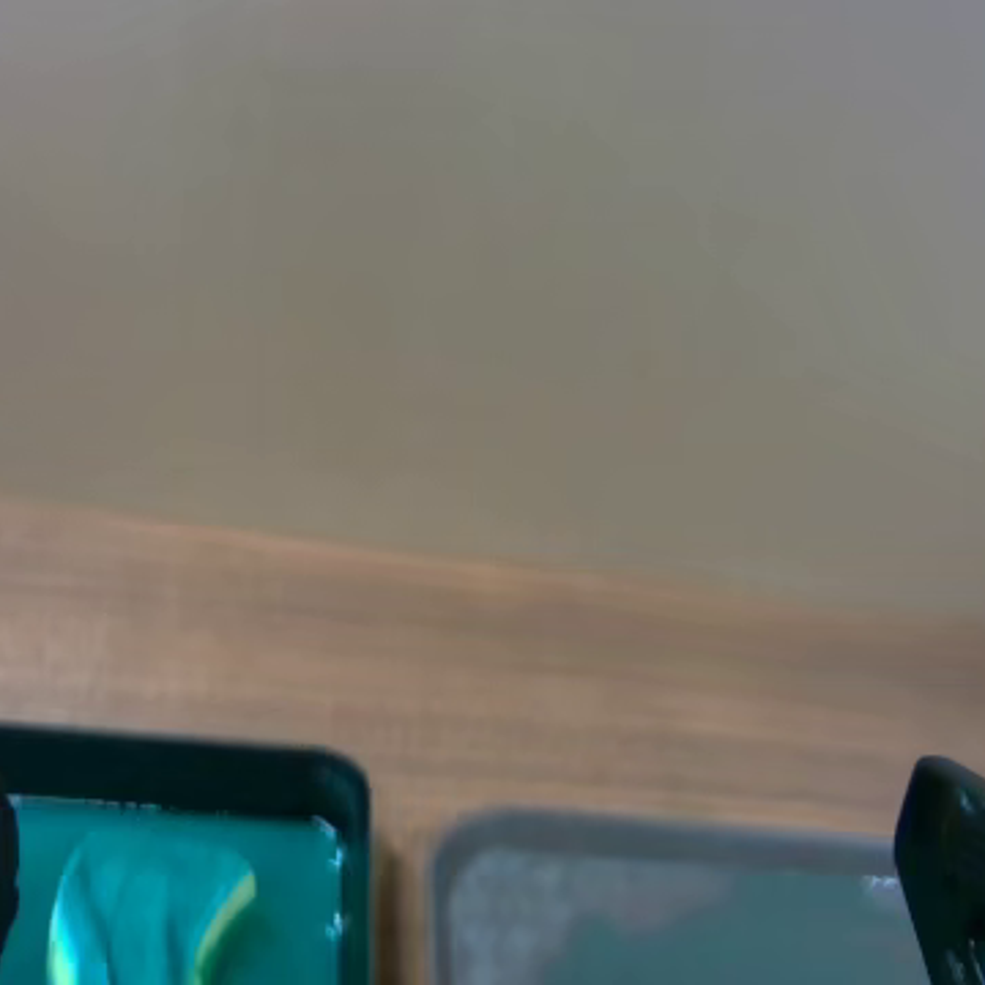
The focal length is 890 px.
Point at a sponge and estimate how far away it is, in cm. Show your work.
Pixel: (157, 890)
Opposite edges: (53, 908), (244, 908)
Apparent span = 244 − 53 = 191 px
True span ≈ 6.9 cm
Distance from the camera = focal length × true span / apparent span = 890 × 6.9 / 191 = 32.2 cm
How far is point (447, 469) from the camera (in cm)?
63.8
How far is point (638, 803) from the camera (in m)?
0.467
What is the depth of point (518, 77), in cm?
52.6
